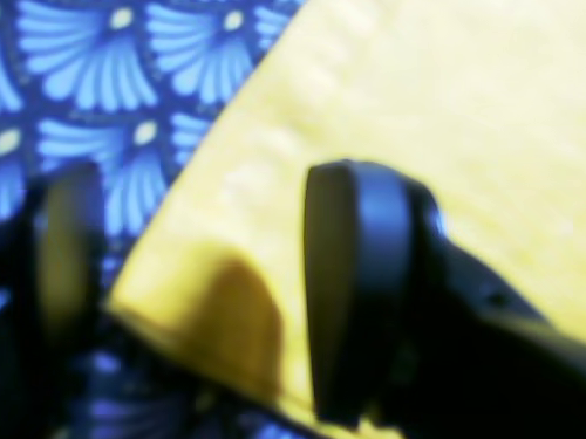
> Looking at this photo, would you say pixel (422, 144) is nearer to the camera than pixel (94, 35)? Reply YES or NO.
NO.
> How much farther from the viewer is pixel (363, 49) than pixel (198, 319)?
About 4.8 cm.
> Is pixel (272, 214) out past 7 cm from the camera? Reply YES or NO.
YES.
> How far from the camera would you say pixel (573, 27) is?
About 21.6 cm.
